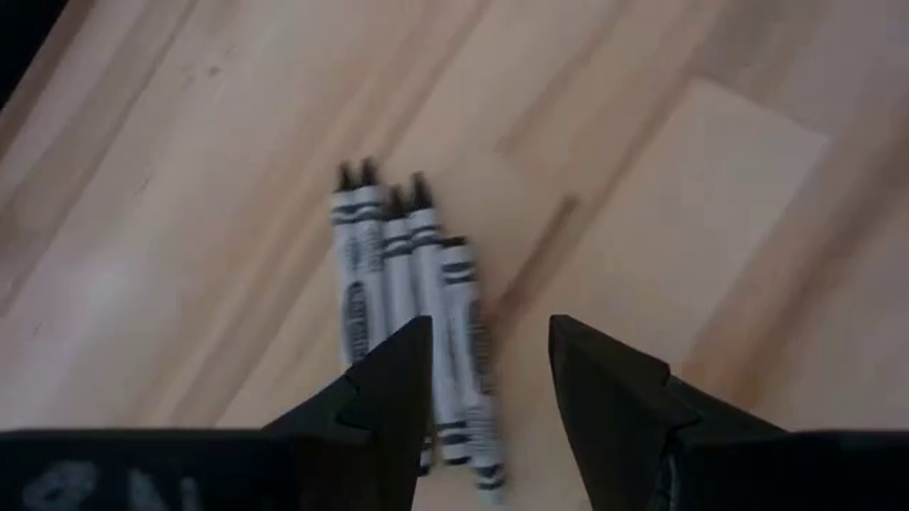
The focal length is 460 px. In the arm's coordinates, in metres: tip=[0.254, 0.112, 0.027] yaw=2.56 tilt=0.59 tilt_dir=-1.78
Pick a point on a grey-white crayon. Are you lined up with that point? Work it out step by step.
Grey-white crayon: at (399, 276)
Spot straight below the gripper: (517, 342)
Error right in the picture ≈ -0.037 m
Error up in the picture ≈ 0.022 m
Picture right, in the arm's axes = (cos(yaw), sin(yaw)) = (cos(2.56), sin(2.56)) = (-0.836, 0.549)
Picture up, in the arm's axes = (-sin(yaw), cos(yaw)) = (-0.549, -0.836)
Move = error right · picture right + error up · picture up = -0.037 · (-0.836, 0.549) + 0.022 · (-0.549, -0.836) = (0.019, -0.039) m
Goal = tip + move = (0.254, 0.112) + (0.019, -0.039) = (0.273, 0.073) m
Distance to move = √(0.019² + (-0.039)²) = 0.043 m
Lined up (within 0.02 m)? 0.043 ≥ 0.02, so no
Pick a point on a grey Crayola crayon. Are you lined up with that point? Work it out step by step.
Grey Crayola crayon: at (423, 222)
Spot straight below the gripper: (517, 342)
Error right in the picture ≈ -0.029 m
Error up in the picture ≈ 0.039 m
Picture right, in the arm's axes = (cos(yaw), sin(yaw)) = (cos(2.56), sin(2.56)) = (-0.836, 0.549)
Picture up, in the arm's axes = (-sin(yaw), cos(yaw)) = (-0.549, -0.836)
Move = error right · picture right + error up · picture up = -0.029 · (-0.836, 0.549) + 0.039 · (-0.549, -0.836) = (0.003, -0.049) m
Goal = tip + move = (0.254, 0.112) + (0.003, -0.049) = (0.257, 0.063) m
Distance to move = √(0.003² + (-0.049)²) = 0.049 m
Lined up (within 0.02 m)? 0.049 ≥ 0.02, so no
